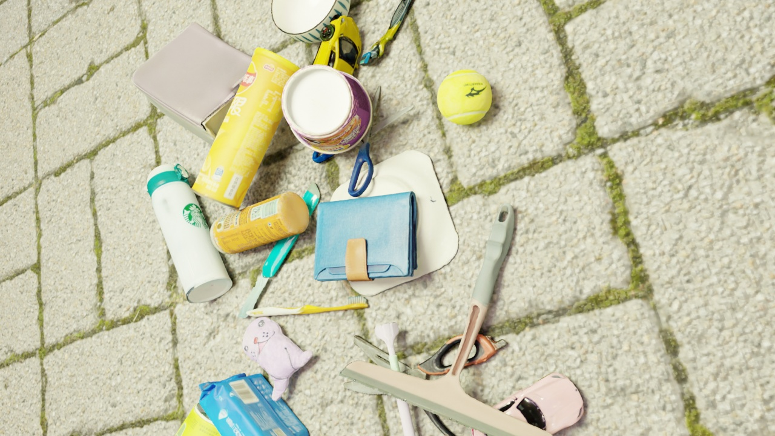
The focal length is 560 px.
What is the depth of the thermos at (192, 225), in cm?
84.4
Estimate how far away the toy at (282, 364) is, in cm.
75.0
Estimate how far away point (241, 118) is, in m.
0.721
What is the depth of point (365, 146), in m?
0.730
